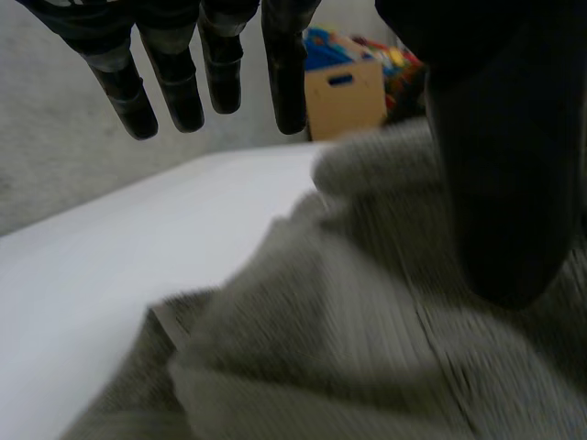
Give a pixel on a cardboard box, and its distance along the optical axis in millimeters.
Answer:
(344, 93), 1175 millimeters

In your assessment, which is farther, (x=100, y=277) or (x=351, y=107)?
(x=351, y=107)

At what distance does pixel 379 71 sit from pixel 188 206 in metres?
0.872

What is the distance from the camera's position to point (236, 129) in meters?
0.992

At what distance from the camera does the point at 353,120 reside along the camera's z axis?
1193mm

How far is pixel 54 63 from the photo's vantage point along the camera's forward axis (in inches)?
22.86

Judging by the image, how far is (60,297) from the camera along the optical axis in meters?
0.298

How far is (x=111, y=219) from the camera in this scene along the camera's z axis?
0.498 m

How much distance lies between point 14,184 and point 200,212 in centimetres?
31.6

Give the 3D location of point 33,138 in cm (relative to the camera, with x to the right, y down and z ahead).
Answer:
(-40.7, -13.1, 55.6)

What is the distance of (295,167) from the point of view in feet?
1.922

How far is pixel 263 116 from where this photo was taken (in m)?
1.102

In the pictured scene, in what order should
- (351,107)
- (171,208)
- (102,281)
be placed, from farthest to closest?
(351,107) > (171,208) > (102,281)

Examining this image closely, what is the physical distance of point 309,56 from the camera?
1.199 metres

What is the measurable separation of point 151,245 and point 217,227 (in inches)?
2.75

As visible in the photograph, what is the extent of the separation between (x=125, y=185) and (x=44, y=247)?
27.7cm

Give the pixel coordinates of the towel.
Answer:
(349, 348)

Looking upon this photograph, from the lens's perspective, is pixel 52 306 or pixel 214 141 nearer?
pixel 52 306

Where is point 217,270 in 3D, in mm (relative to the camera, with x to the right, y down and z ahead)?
(-61, 38, 289)
